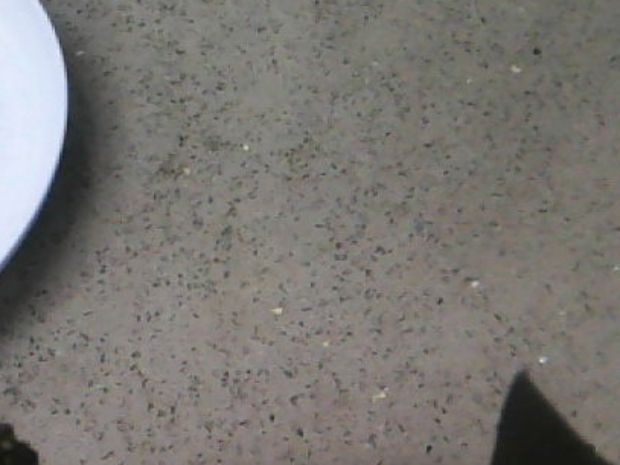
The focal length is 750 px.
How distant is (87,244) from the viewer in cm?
26.8

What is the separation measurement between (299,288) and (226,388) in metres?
0.04

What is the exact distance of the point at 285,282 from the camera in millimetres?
269

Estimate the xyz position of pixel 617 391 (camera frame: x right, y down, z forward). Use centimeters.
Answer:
(10.3, 5.4, 26.2)

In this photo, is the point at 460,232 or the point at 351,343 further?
the point at 460,232

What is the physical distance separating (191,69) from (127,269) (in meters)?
0.10

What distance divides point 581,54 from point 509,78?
0.04 m

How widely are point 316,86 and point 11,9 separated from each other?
0.12 m

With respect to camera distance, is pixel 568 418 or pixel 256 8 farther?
pixel 256 8

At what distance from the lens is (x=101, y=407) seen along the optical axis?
0.781 feet

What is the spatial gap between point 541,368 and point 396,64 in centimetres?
14.0

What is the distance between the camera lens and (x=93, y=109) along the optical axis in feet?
0.98

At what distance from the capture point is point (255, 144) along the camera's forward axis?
0.978ft

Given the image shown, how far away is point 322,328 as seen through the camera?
0.26 meters

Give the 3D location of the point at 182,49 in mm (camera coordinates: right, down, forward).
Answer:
(-54, -77, 319)

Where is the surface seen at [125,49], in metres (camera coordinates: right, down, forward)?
(-0.078, -0.077, 0.316)

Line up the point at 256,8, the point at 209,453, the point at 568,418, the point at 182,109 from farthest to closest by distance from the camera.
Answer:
1. the point at 256,8
2. the point at 182,109
3. the point at 568,418
4. the point at 209,453

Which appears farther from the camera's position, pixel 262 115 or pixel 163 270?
pixel 262 115

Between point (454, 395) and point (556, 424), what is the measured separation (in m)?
0.15

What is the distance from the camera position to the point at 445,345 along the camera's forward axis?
0.26 m

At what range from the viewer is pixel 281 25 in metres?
0.33

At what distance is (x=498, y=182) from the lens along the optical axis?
0.30m

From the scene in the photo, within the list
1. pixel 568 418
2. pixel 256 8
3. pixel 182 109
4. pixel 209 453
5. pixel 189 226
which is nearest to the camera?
pixel 209 453
